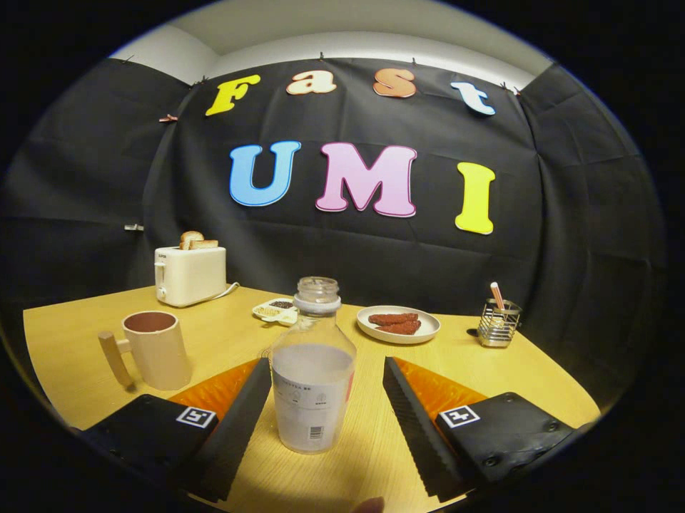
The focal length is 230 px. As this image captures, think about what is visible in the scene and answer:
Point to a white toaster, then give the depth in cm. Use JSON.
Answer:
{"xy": [191, 274], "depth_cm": 51.7}

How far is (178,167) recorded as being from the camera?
90.8 cm

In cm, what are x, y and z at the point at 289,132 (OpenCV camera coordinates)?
(-20.9, -58.3, 81.4)

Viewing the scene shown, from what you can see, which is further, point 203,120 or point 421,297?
point 203,120

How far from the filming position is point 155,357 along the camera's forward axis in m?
0.175

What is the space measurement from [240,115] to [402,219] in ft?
3.090

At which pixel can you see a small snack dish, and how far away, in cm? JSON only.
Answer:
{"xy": [275, 309], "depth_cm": 50.1}

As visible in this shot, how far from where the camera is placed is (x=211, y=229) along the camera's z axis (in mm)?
879

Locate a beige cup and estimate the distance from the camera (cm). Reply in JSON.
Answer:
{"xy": [155, 350], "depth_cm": 17.4}

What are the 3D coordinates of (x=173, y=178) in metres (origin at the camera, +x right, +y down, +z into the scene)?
(-0.869, -0.480, 0.915)

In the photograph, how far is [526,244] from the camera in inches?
27.19

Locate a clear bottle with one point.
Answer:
(313, 370)

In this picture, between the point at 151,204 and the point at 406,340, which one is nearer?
the point at 406,340

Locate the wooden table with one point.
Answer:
[76,335]

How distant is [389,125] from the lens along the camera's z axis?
755mm

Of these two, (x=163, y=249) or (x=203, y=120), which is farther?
(x=203, y=120)

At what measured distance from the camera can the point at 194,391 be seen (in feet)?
0.266

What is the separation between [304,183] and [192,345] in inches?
27.60

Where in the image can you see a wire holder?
(499, 322)

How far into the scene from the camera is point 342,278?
2.629ft

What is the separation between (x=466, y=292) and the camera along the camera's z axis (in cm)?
73.8

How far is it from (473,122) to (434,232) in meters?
0.603

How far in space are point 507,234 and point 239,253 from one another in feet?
3.383
